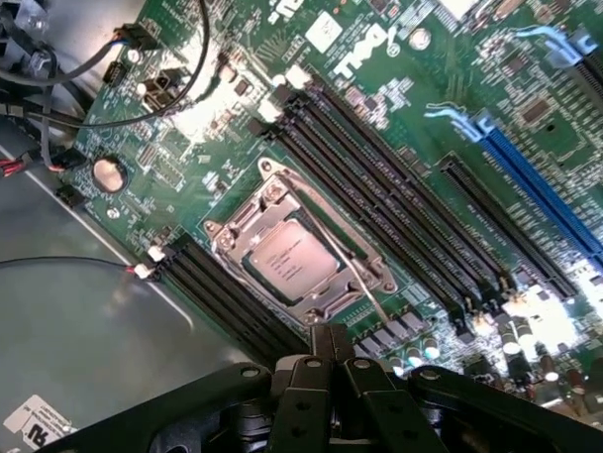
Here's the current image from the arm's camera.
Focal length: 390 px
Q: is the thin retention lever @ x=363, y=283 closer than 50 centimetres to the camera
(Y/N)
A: Y
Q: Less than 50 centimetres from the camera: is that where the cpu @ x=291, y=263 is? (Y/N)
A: Y
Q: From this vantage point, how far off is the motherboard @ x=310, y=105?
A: The motherboard @ x=310, y=105 is at a depth of 18.6 centimetres.
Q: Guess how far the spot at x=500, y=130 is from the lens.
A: From where the picture was taken, the spot at x=500, y=130 is about 16.8 centimetres away.
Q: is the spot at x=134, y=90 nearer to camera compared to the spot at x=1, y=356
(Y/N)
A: N
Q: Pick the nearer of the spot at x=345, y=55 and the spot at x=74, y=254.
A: Checking the spot at x=345, y=55 against the spot at x=74, y=254, the one with less depth is the spot at x=345, y=55.
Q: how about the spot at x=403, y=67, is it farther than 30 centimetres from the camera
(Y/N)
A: N
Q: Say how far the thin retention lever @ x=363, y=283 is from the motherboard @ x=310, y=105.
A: The estimated distance from the motherboard @ x=310, y=105 to the thin retention lever @ x=363, y=283 is 9.9 centimetres.
